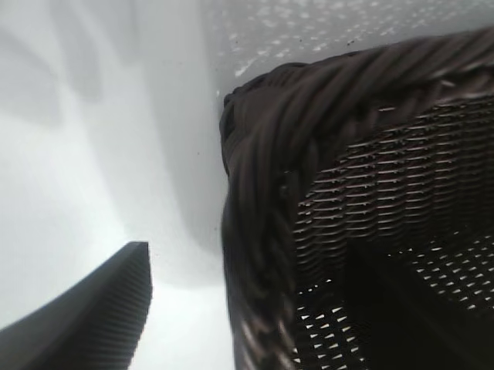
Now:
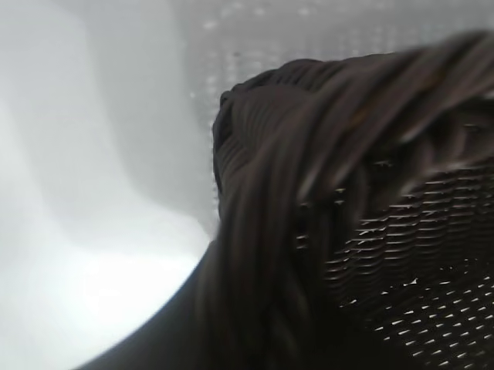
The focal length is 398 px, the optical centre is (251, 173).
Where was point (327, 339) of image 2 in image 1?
on the gripper
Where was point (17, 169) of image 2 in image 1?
[87, 201]
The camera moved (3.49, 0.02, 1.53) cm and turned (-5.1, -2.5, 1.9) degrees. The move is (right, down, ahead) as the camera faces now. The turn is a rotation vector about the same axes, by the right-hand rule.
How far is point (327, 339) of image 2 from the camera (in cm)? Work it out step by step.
Match in image 1: it moves with the camera, so can't triangulate
Estimated depth ≈ 7.2 cm
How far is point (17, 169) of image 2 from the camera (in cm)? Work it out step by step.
Match in image 1: (87, 201)
Lens distortion: small
Without the rotation = (87, 201) rotated by (5.1, 2.5, -1.9) degrees = (108, 170)
Parallax in x = 108 − 17 = 91 px
Pixels from centre = 108 − 251 = -143 px
Depth = (focal length × move right − pixels from centre × move ahead) ÷ parallax = (398 × 3.49 − (-143) × 1.53) ÷ 91 = (1389.02 − (-218.79)) ÷ 91 = 1607.81 ÷ 91 = 17.7 cm
